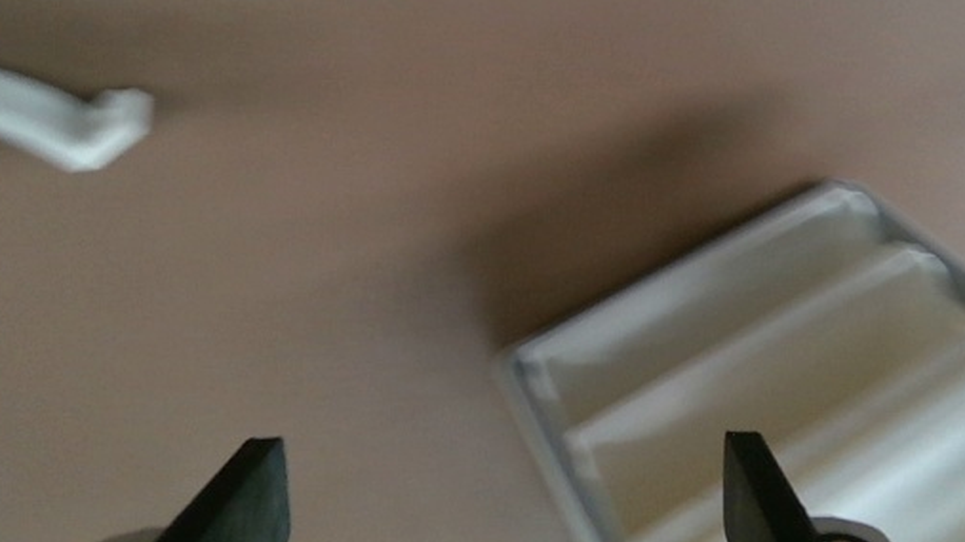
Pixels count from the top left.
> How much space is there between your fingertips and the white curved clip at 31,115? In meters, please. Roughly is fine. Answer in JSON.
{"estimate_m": 0.21}
